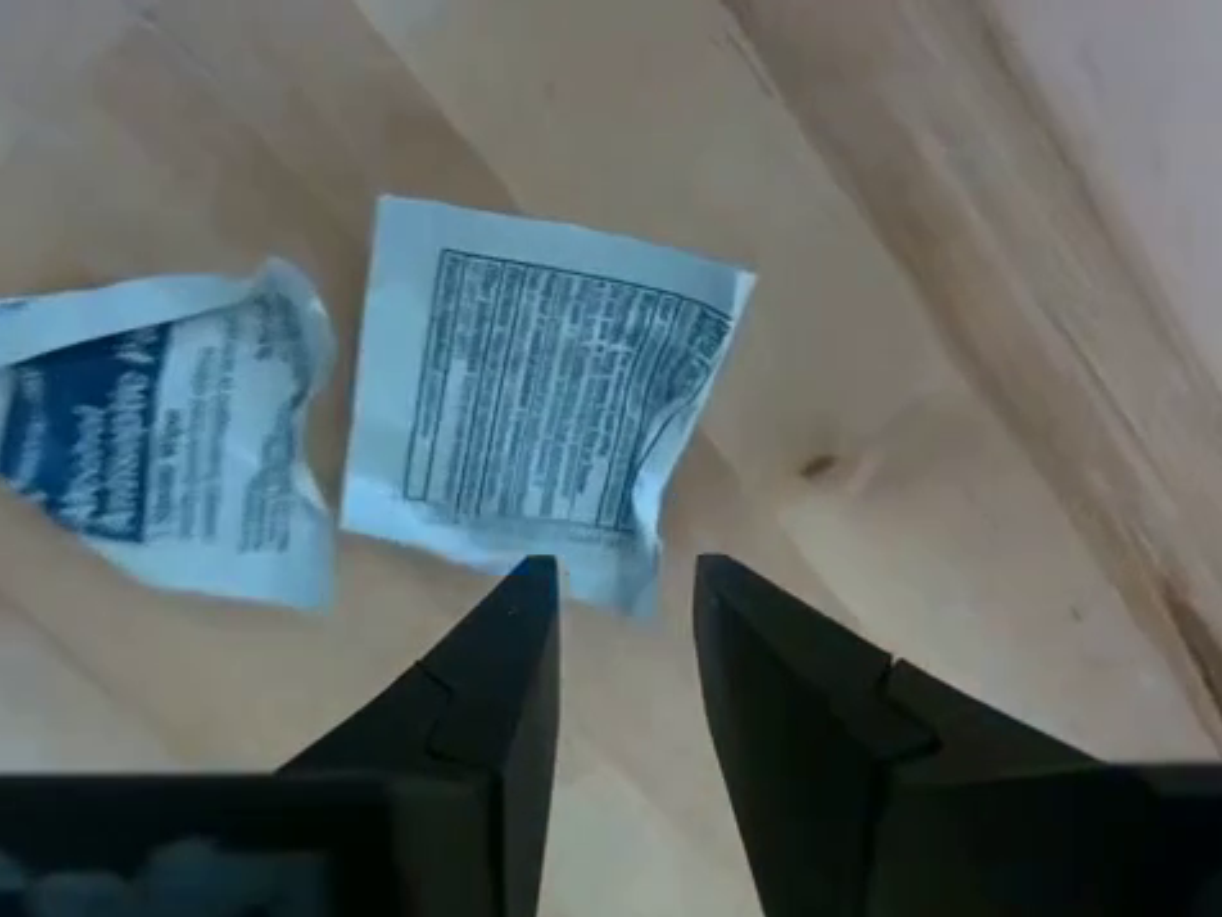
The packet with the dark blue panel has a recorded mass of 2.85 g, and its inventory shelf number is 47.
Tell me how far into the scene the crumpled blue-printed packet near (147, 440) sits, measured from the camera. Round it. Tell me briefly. About 10 cm from the camera.
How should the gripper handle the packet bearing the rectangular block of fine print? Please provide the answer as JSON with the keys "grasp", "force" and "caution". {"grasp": "pinch a raised or folded edge", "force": "light", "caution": "avoid tearing the thin packet"}
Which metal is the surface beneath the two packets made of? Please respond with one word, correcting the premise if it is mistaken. Wood
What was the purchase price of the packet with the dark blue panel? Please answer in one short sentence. The price of the packet cannot be determined from the photo.
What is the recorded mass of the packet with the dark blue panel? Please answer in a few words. It is 2.85 g.
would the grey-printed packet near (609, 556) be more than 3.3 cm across Yes.
